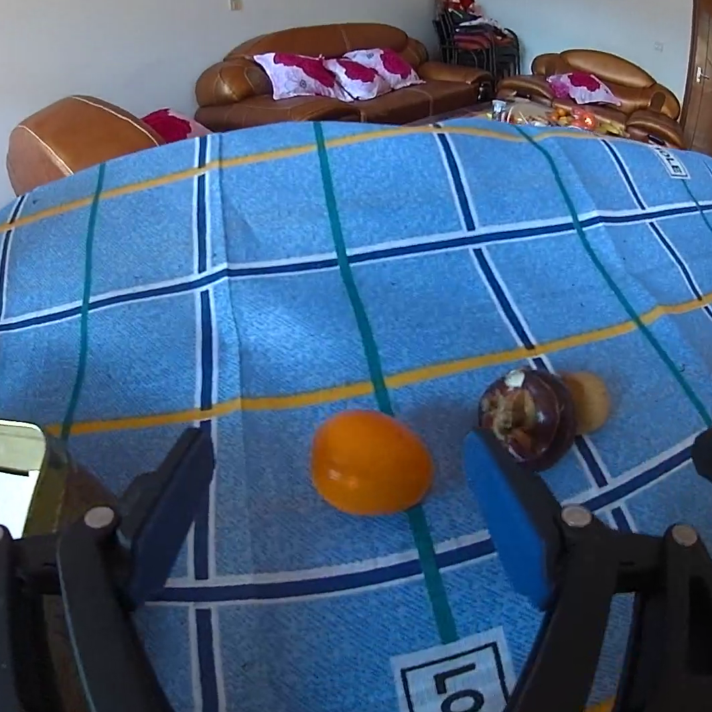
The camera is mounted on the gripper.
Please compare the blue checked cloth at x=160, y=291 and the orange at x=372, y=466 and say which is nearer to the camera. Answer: I'd say the orange.
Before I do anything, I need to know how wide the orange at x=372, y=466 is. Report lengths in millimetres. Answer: 40 mm
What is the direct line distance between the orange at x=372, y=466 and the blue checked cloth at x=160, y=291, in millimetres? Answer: approx 156 mm
